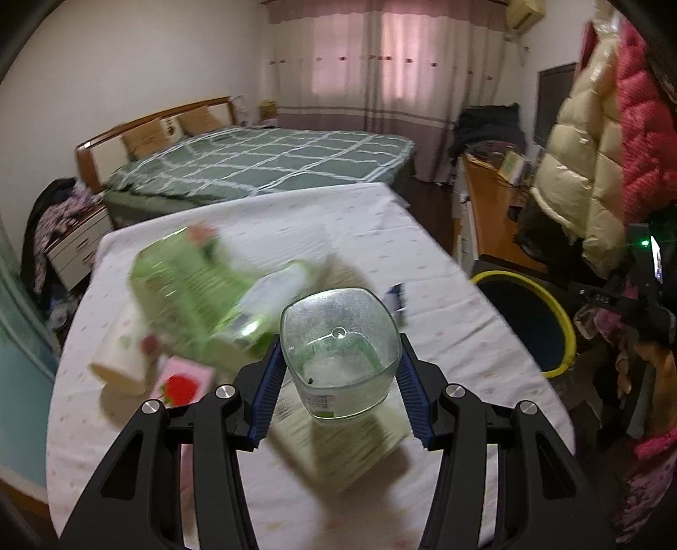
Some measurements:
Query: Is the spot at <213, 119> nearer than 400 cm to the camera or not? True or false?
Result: true
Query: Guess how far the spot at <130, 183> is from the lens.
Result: around 131.0 cm
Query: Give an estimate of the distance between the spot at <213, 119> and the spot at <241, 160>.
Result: around 133.2 cm
